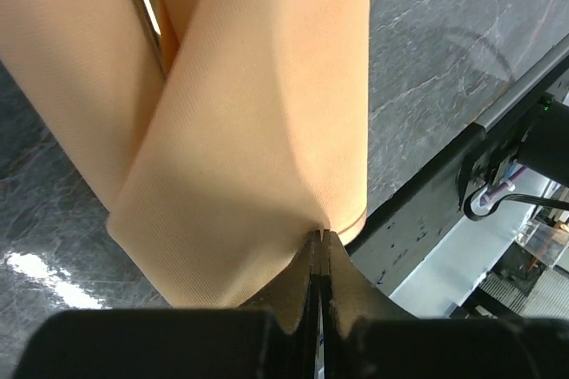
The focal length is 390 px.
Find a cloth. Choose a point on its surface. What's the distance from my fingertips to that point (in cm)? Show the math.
Where the fingertips would meet: pixel (321, 241), depth: about 14.9 cm
Cloth: pixel (223, 158), depth: about 10.2 cm
Forward = object depth - fingertip depth = 10.2 - 14.9 = -4.7 cm
Right of the fingertips: about -2.5 cm
Down from the fingertips: about -2.7 cm
Distance = sqrt(forward^2 + right^2 + down^2) = sqrt((-4.7)^2 + (-2.5)^2 + (-2.7)^2) = 6.0 cm
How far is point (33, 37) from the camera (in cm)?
6.8
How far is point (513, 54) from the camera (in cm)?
26.4
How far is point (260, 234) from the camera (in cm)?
12.6
